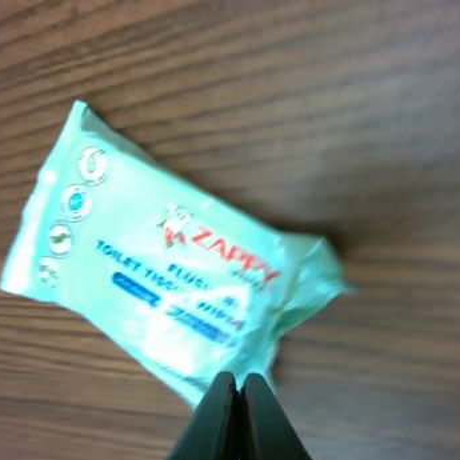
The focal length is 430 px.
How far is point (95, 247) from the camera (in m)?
0.16
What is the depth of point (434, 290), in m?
0.15
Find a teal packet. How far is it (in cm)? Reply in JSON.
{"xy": [190, 280], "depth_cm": 14.8}
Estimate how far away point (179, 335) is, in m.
0.15
